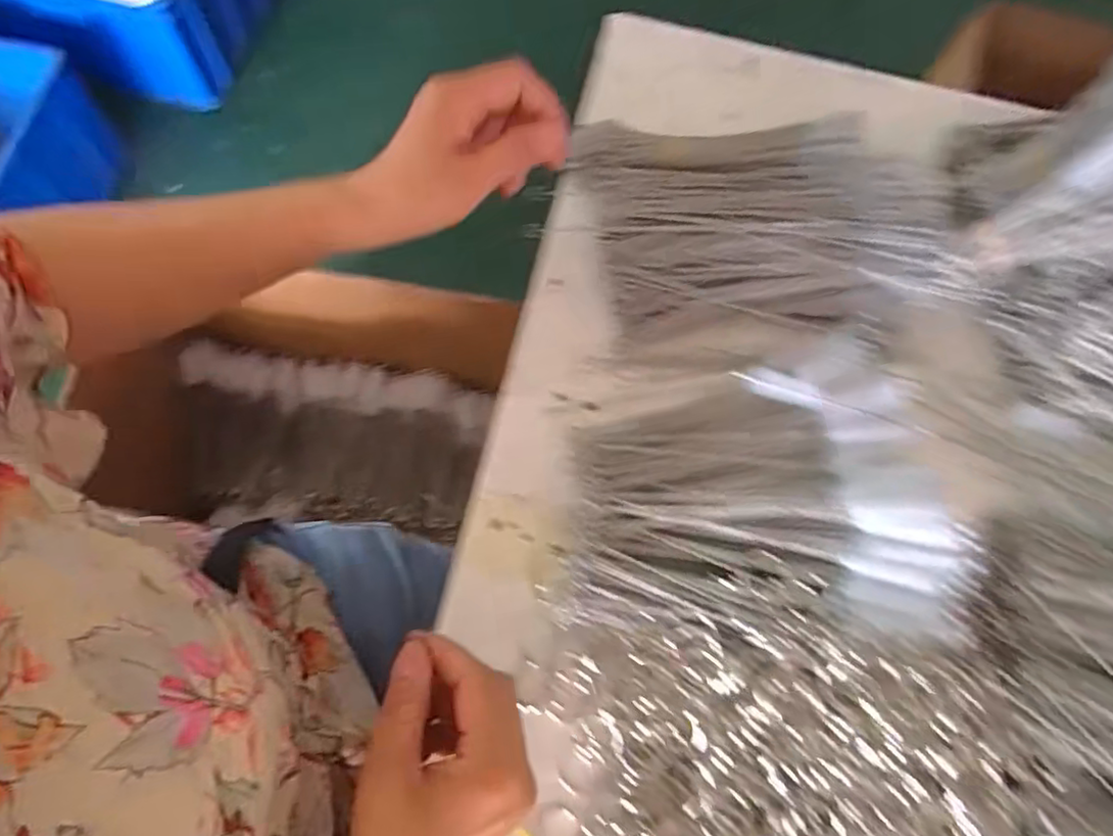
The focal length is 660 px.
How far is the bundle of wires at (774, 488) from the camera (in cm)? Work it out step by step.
Edges: (582, 532), (968, 532)
True size ≈ 22.4 cm
Size in the image = 968 - 582 = 386 px
Distance = focal length · true size / size in the image = 660 · 22.4 / 386 = 38.3 cm
